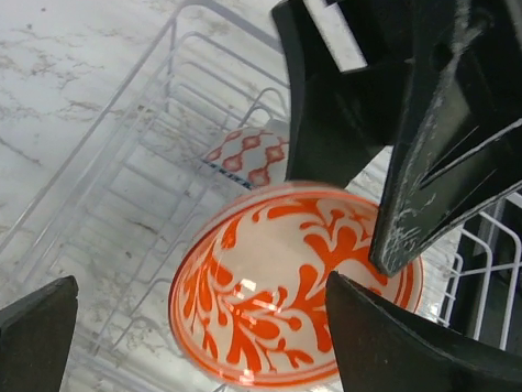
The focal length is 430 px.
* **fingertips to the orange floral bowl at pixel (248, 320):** 70 mm
